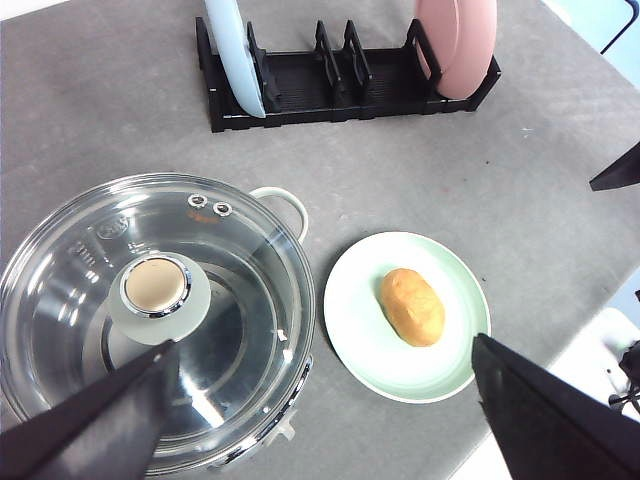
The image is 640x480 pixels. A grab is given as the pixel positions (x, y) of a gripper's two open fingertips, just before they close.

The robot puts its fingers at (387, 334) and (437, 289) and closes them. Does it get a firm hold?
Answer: Yes

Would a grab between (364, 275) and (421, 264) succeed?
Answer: No

